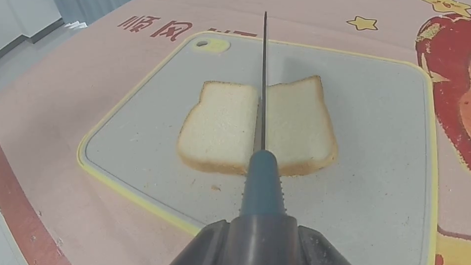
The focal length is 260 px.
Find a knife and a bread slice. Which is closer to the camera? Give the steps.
Knife: at (263, 94), depth ≈ 20.3 cm
Bread slice: at (225, 127), depth ≈ 17.2 cm
Compare the depths: 17.2 < 20.3
Answer: bread slice
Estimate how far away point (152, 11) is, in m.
0.385
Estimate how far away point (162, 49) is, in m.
0.290
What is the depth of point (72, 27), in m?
2.500
